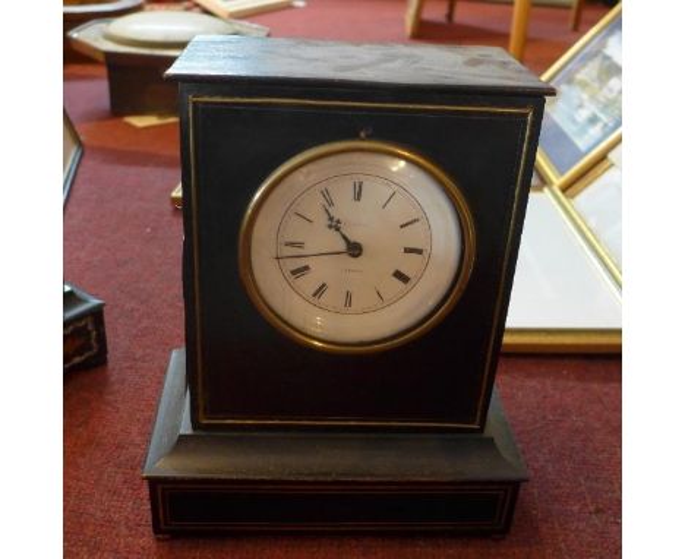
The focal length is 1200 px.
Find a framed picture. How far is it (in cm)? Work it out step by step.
Position in the image: (561, 287)
Endpoints: (542, 189), (573, 351)
Apparent size = √((573 - 542)² + (351 - 189)²) = 165 px
Actual size ≈ 13.6 cm
Depth = focal length × actual size / apparent size = 1200 × 13.6 / 165 = 98.9 cm
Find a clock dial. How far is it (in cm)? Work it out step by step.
Position in the image: (357, 246)
Endpoints: (240, 261), (472, 231)
Apparent size = √((472 - 240)² + (261 - 231)²) = 234 px
Actual size ≈ 12.8 cm
Depth = focal length × actual size / apparent size = 1200 × 12.8 / 234 = 65.6 cm
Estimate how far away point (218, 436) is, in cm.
70.9
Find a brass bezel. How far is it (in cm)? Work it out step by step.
Position in the image: (356, 148)
Endpoints: (239, 253), (473, 239)
Apparent size = √((473 - 239)² + (253 - 239)²) = 234 px
Actual size ≈ 12.8 cm
Depth = focal length × actual size / apparent size = 1200 × 12.8 / 234 = 65.6 cm
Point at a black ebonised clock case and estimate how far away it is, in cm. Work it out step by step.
Position in the image: (325, 397)
Endpoints: (316, 529), (365, 46)
Apparent size = √((365 - 316)² + (529 - 46)²) = 485 px
Actual size ≈ 28.0 cm
Depth = focal length × actual size / apparent size = 1200 × 28.0 / 485 = 69.3 cm
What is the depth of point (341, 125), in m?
0.628
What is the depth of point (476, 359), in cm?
70.0
